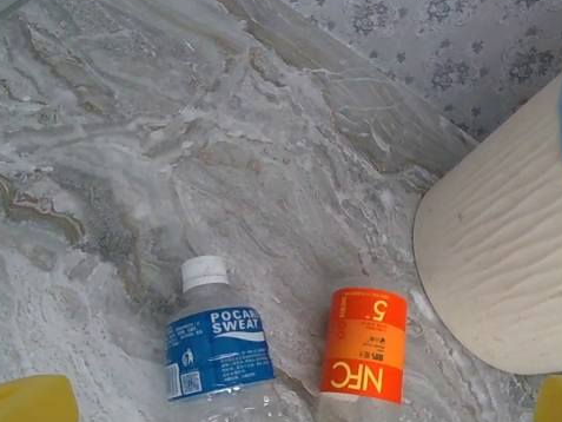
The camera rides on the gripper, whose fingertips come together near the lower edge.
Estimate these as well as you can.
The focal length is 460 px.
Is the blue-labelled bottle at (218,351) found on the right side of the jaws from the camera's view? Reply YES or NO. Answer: NO
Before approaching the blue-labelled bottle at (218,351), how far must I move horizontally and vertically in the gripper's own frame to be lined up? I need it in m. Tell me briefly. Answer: You'd move 0.050 metres left and 0.113 metres down.
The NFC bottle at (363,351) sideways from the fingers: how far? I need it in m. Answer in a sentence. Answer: Measured sideways from the fingers, the position of the NFC bottle at (363,351) is 0.042 metres right.
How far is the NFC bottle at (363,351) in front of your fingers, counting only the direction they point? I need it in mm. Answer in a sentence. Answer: The gripper's remaining advance to be level with the NFC bottle at (363,351) is 182 millimetres.
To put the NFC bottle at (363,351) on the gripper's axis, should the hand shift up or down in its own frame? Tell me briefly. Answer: Shift down.
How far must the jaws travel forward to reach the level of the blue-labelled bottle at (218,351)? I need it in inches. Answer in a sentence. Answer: Only counting the approach direction, the blue-labelled bottle at (218,351) is forward of the fingertip plane by 5.8 inches.
